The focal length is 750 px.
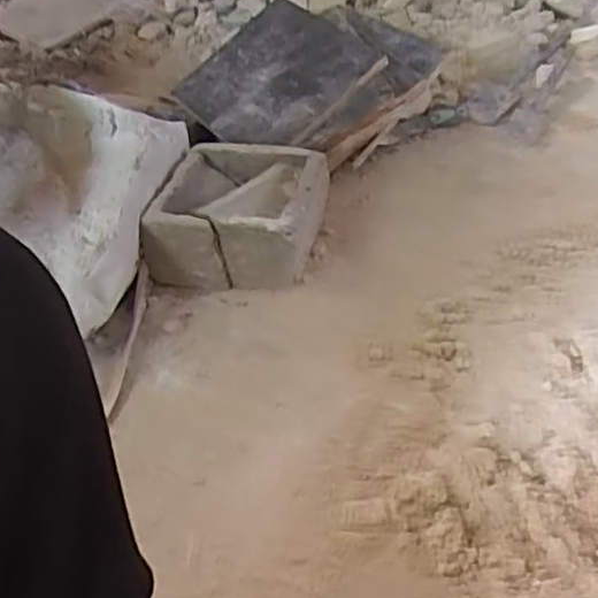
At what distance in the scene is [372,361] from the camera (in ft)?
2.782

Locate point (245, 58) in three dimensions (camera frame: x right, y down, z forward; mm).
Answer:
(-79, -356, 1118)

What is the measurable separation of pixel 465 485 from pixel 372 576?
12.2 centimetres

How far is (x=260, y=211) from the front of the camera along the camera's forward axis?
0.909 m

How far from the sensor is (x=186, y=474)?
741mm

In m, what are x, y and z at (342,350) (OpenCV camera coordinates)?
(0.049, 0.059, 0.861)

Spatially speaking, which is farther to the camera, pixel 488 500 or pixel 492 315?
pixel 492 315

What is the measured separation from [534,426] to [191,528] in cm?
34.1

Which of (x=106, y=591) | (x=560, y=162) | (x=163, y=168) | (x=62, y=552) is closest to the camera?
(x=62, y=552)

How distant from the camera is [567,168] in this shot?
1.129 meters

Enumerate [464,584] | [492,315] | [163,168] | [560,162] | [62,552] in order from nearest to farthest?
[62,552]
[464,584]
[492,315]
[163,168]
[560,162]

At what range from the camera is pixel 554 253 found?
0.982 metres

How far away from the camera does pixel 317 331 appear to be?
0.875 m

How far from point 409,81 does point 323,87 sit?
12.8 centimetres

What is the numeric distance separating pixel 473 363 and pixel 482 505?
170 millimetres

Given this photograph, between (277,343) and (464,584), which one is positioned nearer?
(464,584)

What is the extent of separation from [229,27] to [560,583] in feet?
3.498

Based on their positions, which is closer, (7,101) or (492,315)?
(492,315)

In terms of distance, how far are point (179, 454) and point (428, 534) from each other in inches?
10.00

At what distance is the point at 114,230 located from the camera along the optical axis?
87.3cm

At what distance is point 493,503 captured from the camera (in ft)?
2.288

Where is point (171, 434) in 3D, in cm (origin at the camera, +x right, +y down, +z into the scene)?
(-13.1, 13.9, 77.2)

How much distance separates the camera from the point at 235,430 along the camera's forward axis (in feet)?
2.577
